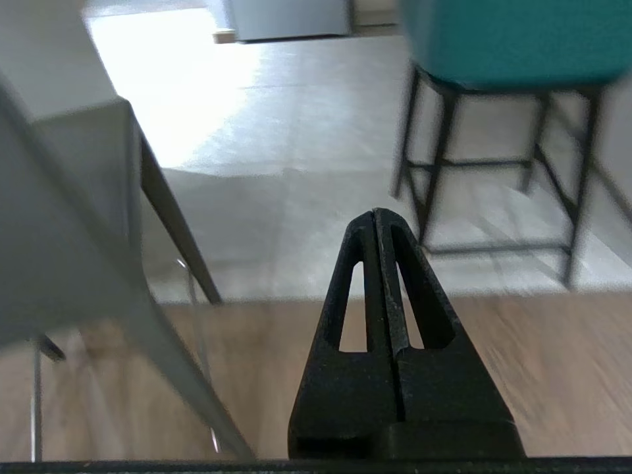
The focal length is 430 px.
How far back from the lens is pixel (45, 351)? Report lengths in centimeters.
Answer:
104.4
please estimate depth for pixel (569, 353)
Report lengths in centimeters.
Answer:
91.1
What's the depth of the grey stool at (3, 217) in this frame? Report lengths in centimeters.
Answer:
33.7
nearer the camera? pixel (169, 351) or the teal stool at (511, 39)
Answer:
pixel (169, 351)
farther from camera: pixel (180, 245) than pixel (477, 283)?
Answer:
no
What's the distance from my viewpoint to pixel (180, 193)? Report lengths in centimeters.
Answer:
146.9
From this vantage point, how far off is pixel (19, 289)? Report lengths in centimeters.
Answer:
38.7
